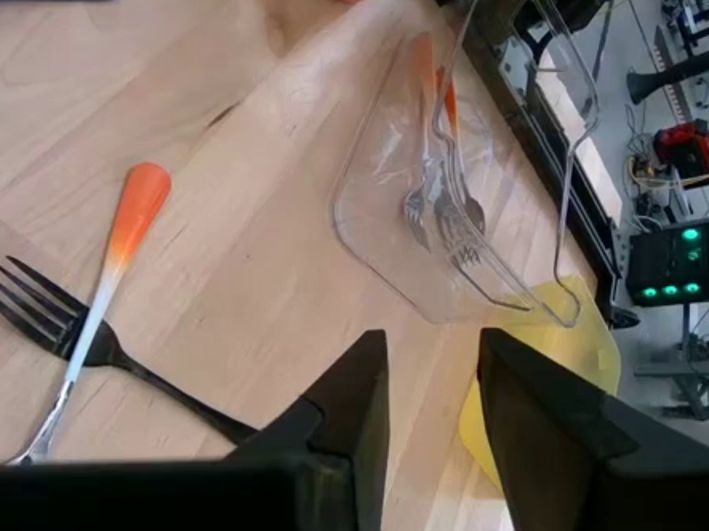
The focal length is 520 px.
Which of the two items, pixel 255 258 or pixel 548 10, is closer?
pixel 255 258

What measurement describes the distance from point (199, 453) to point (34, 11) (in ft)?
0.721

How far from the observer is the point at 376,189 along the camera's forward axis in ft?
1.271

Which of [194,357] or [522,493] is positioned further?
[194,357]

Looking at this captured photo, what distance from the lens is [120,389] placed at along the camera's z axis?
240 mm

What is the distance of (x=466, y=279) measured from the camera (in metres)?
0.451

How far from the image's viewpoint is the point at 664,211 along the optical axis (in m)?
3.691

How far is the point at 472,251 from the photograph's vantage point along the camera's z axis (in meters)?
0.465

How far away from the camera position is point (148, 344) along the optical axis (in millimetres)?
252

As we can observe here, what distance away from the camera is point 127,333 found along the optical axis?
24.6cm

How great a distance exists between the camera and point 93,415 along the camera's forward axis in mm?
230

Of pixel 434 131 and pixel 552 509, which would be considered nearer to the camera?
pixel 552 509

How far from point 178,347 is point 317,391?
206mm

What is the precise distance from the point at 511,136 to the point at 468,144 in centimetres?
9.7

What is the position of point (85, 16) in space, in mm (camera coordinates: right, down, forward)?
(-130, -120, 256)

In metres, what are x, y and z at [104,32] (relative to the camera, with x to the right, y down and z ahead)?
(-0.123, -0.115, 0.261)

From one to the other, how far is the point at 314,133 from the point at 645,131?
14.138ft

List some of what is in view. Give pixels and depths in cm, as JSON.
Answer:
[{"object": "dark fork", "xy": [109, 352], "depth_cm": 23.7}]
